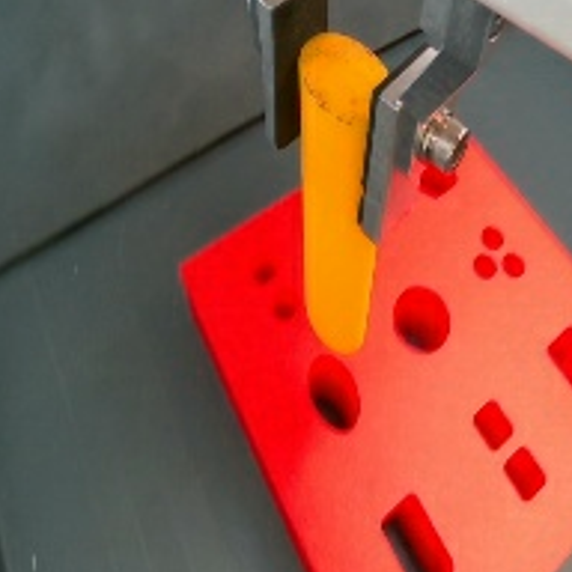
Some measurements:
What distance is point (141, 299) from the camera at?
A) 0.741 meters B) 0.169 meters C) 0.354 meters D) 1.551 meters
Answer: C
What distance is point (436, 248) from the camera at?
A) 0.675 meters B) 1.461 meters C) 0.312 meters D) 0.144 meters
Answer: C
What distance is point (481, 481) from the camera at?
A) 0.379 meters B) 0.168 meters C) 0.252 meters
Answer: C
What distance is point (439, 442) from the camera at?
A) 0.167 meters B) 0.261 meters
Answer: B
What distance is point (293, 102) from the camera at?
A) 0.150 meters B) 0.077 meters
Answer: A
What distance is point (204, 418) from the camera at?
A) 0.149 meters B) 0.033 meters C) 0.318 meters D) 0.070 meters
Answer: C
